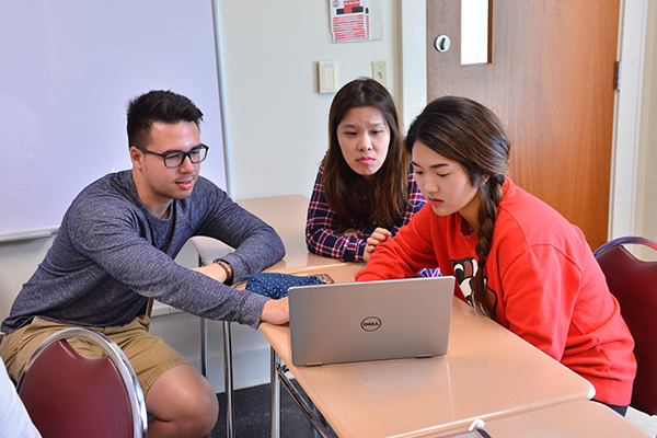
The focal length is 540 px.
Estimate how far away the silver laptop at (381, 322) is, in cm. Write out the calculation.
Edges: (289, 327), (452, 315)
Physical size ≈ 27.8 cm
Size in the image = √((452 − 289)² + (327 − 315)²) = 163 px
Distance = focal length × physical size / size in the image = 540 × 27.8 / 163 = 92.1 cm
